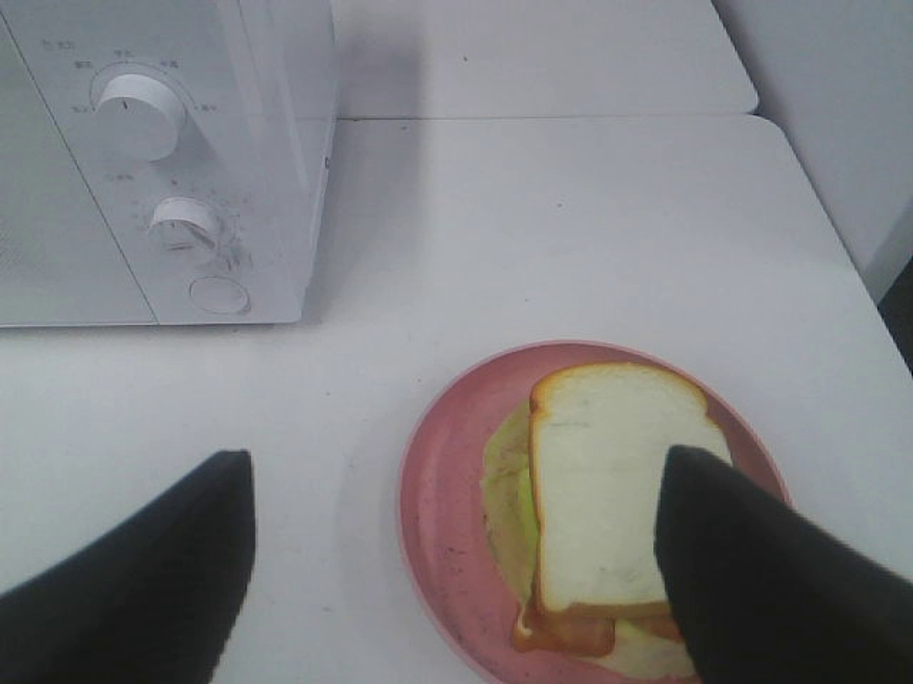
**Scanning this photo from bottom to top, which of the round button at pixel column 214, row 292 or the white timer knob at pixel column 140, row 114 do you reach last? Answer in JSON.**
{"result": "the white timer knob"}

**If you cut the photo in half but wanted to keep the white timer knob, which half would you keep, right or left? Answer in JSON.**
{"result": "left"}

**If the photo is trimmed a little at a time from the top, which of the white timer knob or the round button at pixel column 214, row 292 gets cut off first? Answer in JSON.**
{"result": "the white timer knob"}

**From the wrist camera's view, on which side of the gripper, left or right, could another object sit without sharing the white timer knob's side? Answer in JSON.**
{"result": "right"}

